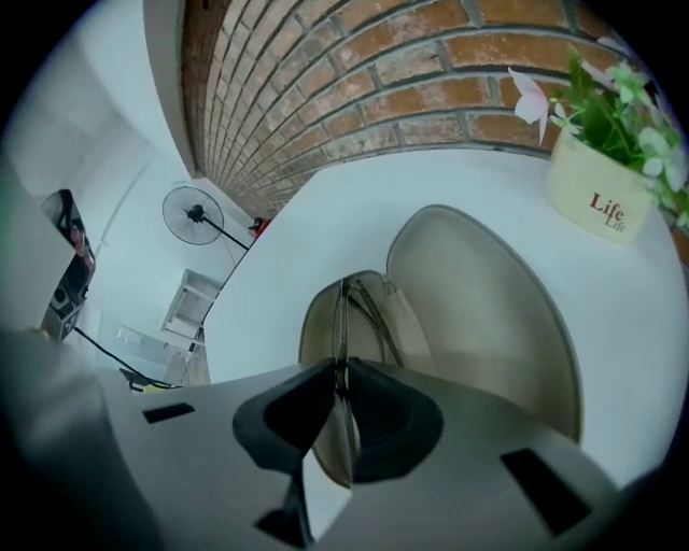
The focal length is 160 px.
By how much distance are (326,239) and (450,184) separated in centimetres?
20.0

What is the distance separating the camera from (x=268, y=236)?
15.70 inches

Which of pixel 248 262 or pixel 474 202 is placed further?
pixel 248 262

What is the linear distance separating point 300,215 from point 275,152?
1.332ft

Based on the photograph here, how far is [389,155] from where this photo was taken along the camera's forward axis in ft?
0.982

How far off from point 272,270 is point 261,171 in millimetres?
743

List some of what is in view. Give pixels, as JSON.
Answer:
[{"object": "open case", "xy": [486, 313]}, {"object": "glasses", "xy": [348, 306]}]

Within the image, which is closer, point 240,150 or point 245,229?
point 240,150

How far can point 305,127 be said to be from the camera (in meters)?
0.341

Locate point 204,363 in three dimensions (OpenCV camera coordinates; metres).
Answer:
(-1.908, 1.173, 1.654)

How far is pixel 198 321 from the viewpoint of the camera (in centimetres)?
207.2

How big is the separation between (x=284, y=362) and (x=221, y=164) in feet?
4.762

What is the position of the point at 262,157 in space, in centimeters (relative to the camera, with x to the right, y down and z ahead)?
(-36.3, -53.3, 58.1)

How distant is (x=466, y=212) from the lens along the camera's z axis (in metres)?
0.151

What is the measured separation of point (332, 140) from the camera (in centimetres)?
34.5

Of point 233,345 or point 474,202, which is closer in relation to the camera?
point 474,202

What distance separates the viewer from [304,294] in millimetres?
220

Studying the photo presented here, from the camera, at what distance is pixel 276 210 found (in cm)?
114.9
